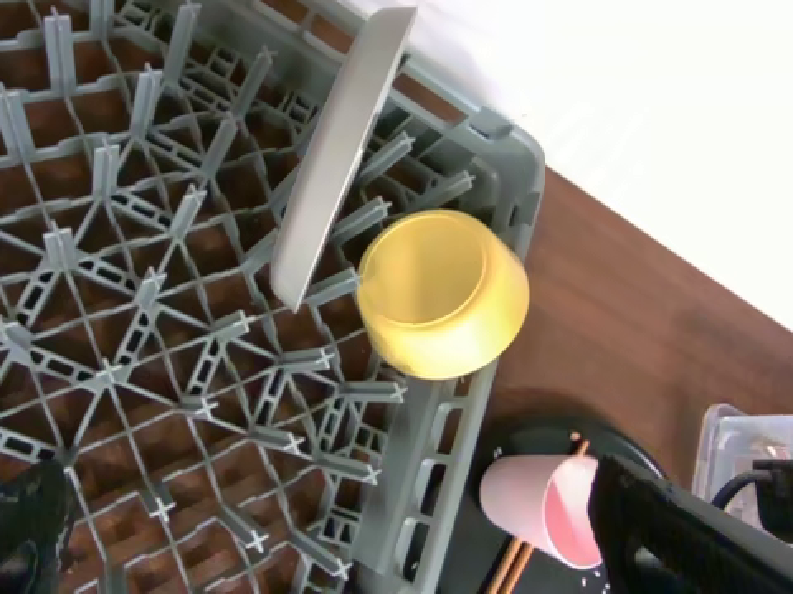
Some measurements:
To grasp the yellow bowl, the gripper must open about 4.5 in.
